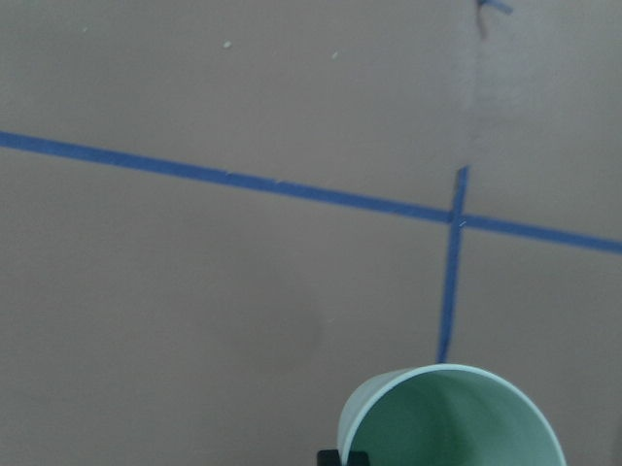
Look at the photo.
Operator: Depth ordering question: the point at (467,435) in front of the point at (445,313) relative to the camera? (Y/N)
Robot: Y
Operator: how far the point at (462,346) from the point at (506,175)
Robot: About 13.2 cm apart.
Operator: How far off is the point at (462,346) from whoever took this picture?
Robot: The depth is 31.6 cm.
Operator: Check whether the distance from the camera to the point at (576,138) exceeds 15 cm. (Y/N)
Robot: Y
Operator: How far does the point at (506,175) lie from the point of view of this shot?
Robot: It's about 34.0 cm away.
